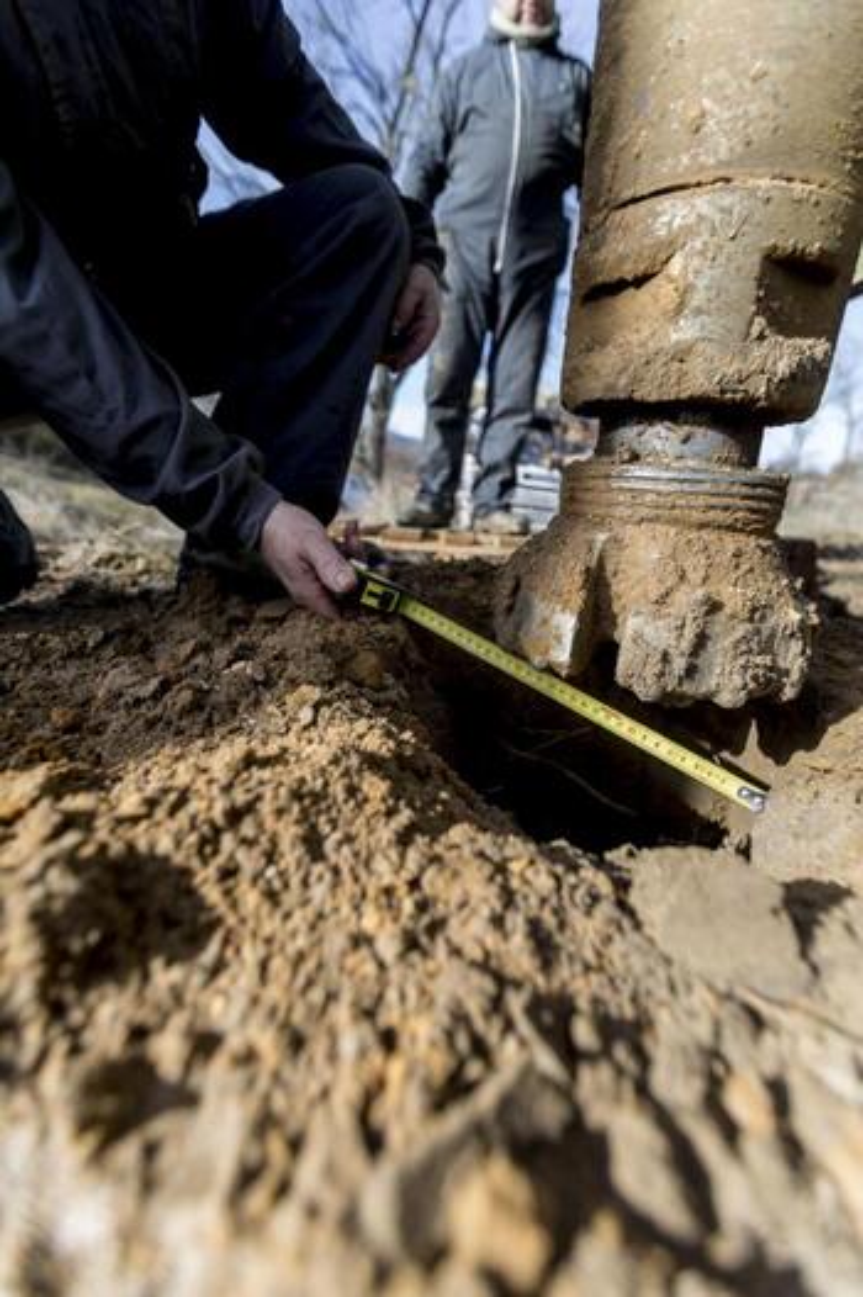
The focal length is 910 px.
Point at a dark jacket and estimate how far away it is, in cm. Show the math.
Pixel: (504, 149)
Edges: (479, 262), (528, 45)
Size in pixels = sqrt((528 - 479)^2 + (262 - 45)^2) = 222 px
Real size ≈ 66.0 cm
Depth = focal length * real size / size in pixels = 910 * 66.0 / 222 = 270.5 cm
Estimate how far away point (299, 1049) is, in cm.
61.7
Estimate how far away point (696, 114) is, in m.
1.090
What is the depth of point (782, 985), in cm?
72.0
